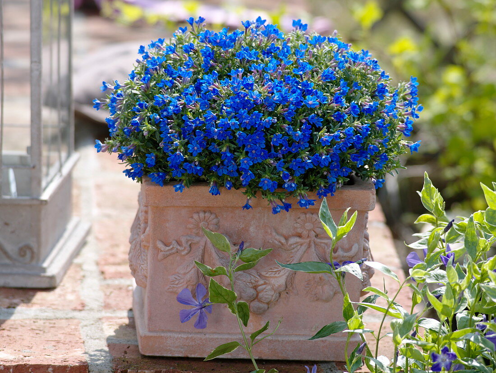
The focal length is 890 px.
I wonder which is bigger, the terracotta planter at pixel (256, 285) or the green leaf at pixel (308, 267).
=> the terracotta planter
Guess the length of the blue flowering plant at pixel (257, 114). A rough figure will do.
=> 31 centimeters
